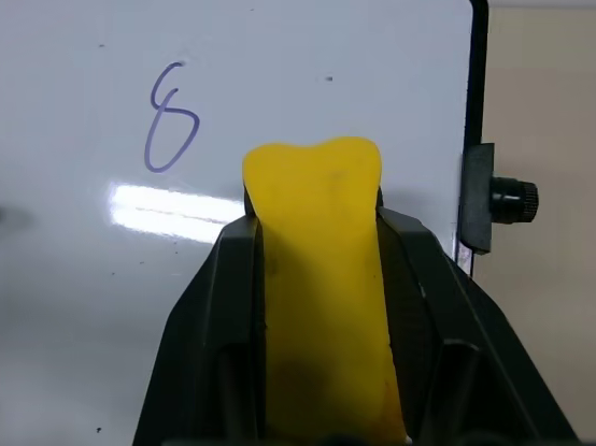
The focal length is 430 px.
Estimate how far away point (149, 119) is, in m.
0.148
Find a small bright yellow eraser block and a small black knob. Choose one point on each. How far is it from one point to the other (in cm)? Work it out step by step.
Small bright yellow eraser block: at (331, 384), depth ≈ 8.5 cm
Small black knob: at (513, 198), depth ≈ 11.1 cm
Difference in the image plane ≈ 6.3 cm
Depth difference = 11.1 - 8.5 = 2.6 cm
Distance = √(difference in the image plane² + depth difference²) = √(6.3² + 2.6²) = 6.8 cm
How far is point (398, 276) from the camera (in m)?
0.079
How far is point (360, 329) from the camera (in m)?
0.088
